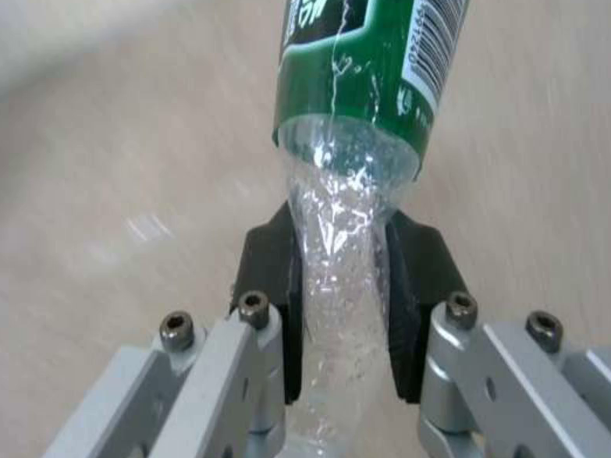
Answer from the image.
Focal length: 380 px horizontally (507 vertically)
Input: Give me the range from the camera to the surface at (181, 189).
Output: 41.1 centimeters
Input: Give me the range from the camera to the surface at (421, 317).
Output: 9.1 centimeters
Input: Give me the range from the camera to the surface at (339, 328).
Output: 10.7 centimeters
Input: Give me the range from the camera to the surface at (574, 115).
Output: 30.5 centimeters
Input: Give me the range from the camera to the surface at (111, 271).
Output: 38.2 centimeters
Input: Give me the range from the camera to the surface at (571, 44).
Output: 34.3 centimeters
